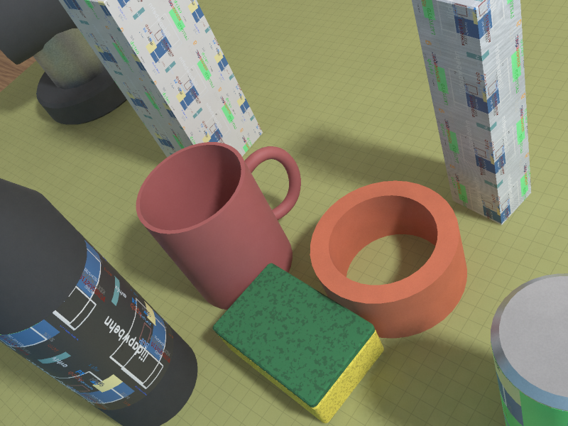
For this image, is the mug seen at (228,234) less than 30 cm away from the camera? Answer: no
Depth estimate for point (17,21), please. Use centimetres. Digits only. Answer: 63.7
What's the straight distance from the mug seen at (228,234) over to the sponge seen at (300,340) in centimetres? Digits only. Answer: 8.7
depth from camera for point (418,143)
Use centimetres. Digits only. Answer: 52.9
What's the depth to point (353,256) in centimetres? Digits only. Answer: 47.6
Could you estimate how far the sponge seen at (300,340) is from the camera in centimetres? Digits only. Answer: 40.6
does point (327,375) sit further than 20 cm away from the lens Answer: yes
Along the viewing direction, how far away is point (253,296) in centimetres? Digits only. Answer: 44.2
